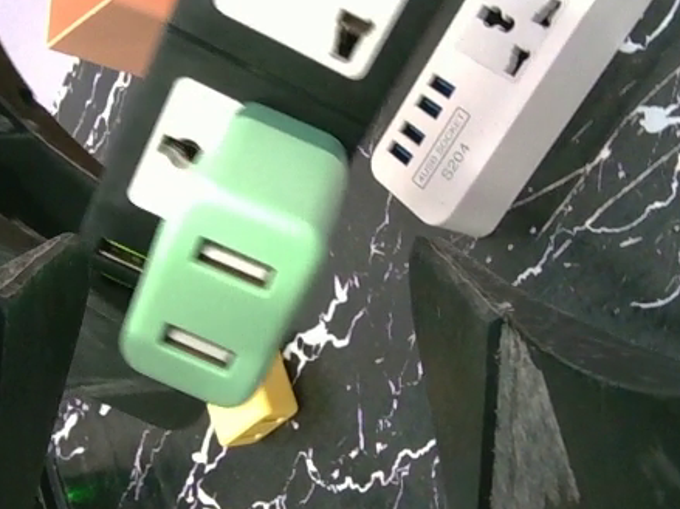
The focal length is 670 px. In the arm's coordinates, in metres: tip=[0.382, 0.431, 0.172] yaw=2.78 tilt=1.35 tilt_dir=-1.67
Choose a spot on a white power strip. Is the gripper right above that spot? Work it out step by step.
White power strip: at (536, 6)
Spot straight below the gripper: (558, 311)
Offset right in the image ~ 0.026 m, after correcting for the viewing angle (in raw pixels, the point is left of the landing spot)
Offset up in the image ~ 0.102 m
Image right, in the arm's axes = (cos(yaw), sin(yaw)) = (cos(2.78), sin(2.78)) = (-0.935, 0.354)
Image up, in the arm's axes = (-sin(yaw), cos(yaw)) = (-0.354, -0.935)
Move = offset right * image right + offset up * image up = 0.026 * (-0.935, 0.354) + 0.102 * (-0.354, -0.935) = (-0.060, -0.086) m
Target = tip + move = (0.382, 0.431) + (-0.060, -0.086) = (0.322, 0.345) m
Length of the move = sqrt((-0.060)**2 + (-0.086)**2) = 0.105 m
Lined up (within 0.02 m)? 0.105 >= 0.02, so no
